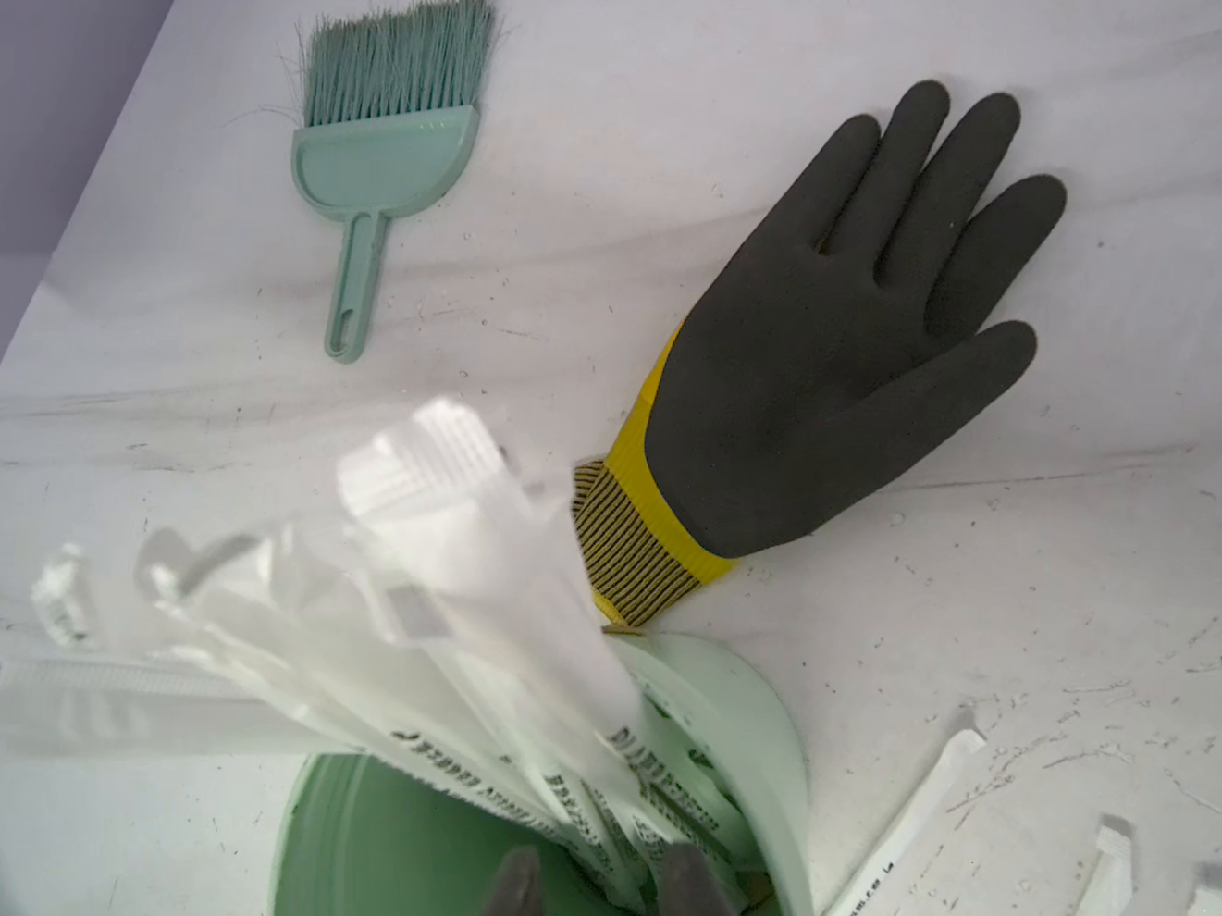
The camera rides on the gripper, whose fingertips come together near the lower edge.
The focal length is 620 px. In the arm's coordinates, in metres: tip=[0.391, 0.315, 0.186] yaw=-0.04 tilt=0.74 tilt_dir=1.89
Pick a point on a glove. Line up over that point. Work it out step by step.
Glove: pixel (825, 367)
Going straight down, the gripper lands at: (726, 755)
Error right in the picture ≈ 0.047 m
Error up in the picture ≈ 0.138 m
Picture right, in the arm's axes = (cos(yaw), sin(yaw)) = (cos(-0.04), sin(-0.04)) = (0.999, -0.040)
Picture up, in the arm's axes = (-sin(yaw), cos(yaw)) = (0.040, 0.999)
Move = error right × picture right + error up × picture up = 0.047 × (0.999, -0.040) + 0.138 × (0.040, 0.999) = (0.052, 0.136) m
New position = tip + move = (0.391, 0.315) + (0.052, 0.136) = (0.443, 0.451) m
Distance to move = √(0.052² + 0.136²) = 0.146 m
Lined up before the move (within 0.02 m)? 0.146 ≥ 0.02, so no
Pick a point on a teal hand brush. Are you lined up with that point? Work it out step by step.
Teal hand brush: pixel (394, 70)
Going straight down, the gripper lands at: (726, 755)
Error right in the picture ≈ -0.168 m
Error up in the picture ≈ 0.338 m
Picture right, in the arm's axes = (cos(yaw), sin(yaw)) = (cos(-0.04), sin(-0.04)) = (0.999, -0.040)
Picture up, in the arm's axes = (-sin(yaw), cos(yaw)) = (0.040, 0.999)
Move = error right × picture right + error up × picture up = -0.168 × (0.999, -0.040) + 0.338 × (0.040, 0.999) = (-0.154, 0.344) m
New position = tip + move = (0.391, 0.315) + (-0.154, 0.344) = (0.237, 0.659) m
Distance to move = √((-0.154)² + 0.344²) = 0.377 m
Lined up (within 0.02 m)? 0.377 ≥ 0.02, so no
